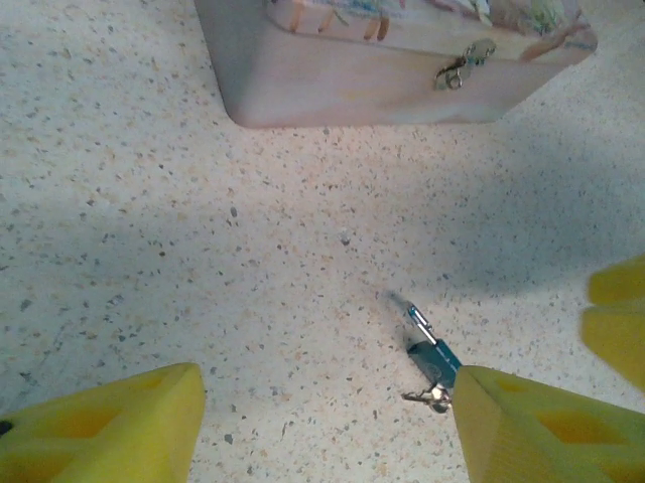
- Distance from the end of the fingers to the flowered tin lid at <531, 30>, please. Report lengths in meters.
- ~0.237 meters
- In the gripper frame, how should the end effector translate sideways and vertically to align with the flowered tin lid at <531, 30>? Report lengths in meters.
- right 0.116 meters and up 0.079 meters
